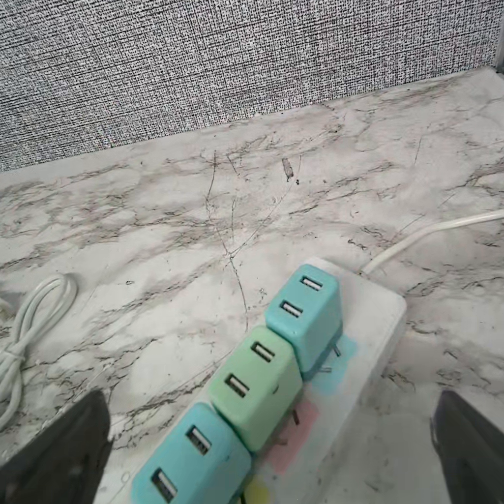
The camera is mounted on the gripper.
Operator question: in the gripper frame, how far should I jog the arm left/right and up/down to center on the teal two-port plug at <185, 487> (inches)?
1.4 in left, 2.1 in down
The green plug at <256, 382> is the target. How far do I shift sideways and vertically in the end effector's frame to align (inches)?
0.4 in left, 1.5 in down
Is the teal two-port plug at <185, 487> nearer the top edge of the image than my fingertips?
no
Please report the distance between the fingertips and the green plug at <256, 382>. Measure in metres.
0.057 m
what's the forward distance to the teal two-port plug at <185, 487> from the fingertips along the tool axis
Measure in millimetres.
9 mm
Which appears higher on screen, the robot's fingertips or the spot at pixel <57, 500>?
the robot's fingertips
